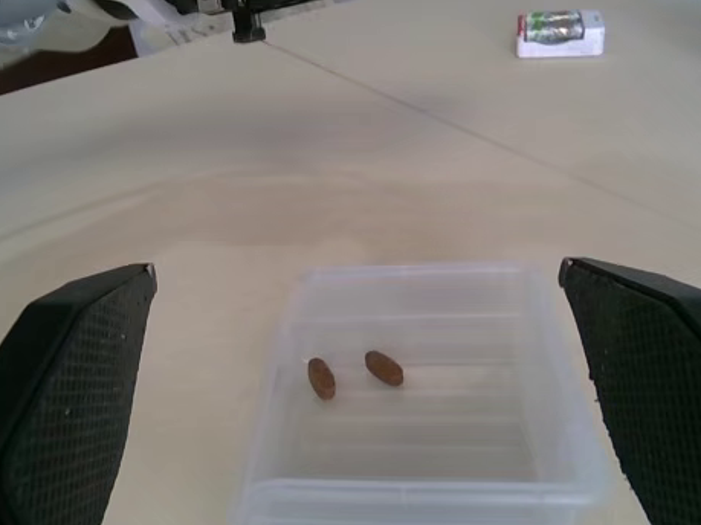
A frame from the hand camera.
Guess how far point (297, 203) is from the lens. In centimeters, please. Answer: about 37.2 cm
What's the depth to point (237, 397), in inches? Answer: about 9.7 in
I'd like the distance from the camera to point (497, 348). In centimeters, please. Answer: about 25.5 cm
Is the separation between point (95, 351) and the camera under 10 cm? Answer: yep
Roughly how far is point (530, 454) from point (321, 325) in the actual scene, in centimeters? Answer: about 9.7 cm
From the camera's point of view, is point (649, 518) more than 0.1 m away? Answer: nope
